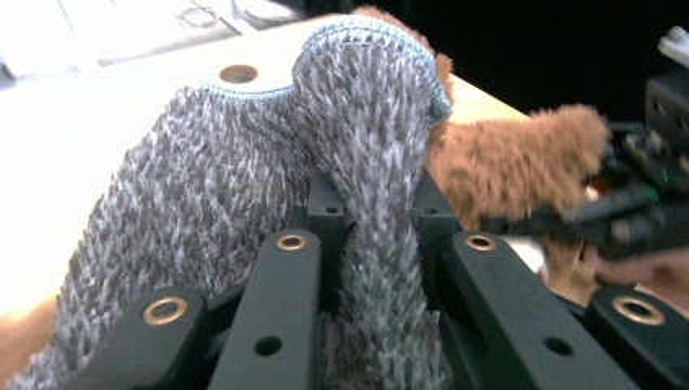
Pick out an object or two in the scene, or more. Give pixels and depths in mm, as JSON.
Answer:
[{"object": "pale blue hem", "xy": [366, 36], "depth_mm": 103}]

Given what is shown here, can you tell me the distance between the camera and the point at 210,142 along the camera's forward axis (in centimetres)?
12.5

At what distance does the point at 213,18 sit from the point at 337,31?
207.5 centimetres

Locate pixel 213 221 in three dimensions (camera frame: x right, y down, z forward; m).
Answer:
(-0.041, 0.008, 0.110)

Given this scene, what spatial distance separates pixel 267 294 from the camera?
0.061 metres

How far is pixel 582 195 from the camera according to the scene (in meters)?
0.184

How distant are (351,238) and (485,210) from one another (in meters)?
0.123

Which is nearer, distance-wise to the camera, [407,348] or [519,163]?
[407,348]

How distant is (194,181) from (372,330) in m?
0.074

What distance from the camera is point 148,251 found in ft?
0.329

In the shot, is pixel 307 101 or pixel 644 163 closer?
pixel 307 101

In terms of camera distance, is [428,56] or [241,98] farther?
[241,98]

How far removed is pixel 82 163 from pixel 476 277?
35.6 centimetres

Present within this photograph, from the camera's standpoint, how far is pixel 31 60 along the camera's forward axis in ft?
4.643

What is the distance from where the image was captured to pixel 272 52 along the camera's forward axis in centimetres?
48.0

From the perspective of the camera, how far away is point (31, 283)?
0.764ft

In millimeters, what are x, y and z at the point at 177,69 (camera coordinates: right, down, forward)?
(-203, -154, 426)

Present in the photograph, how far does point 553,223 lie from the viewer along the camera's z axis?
0.185 m
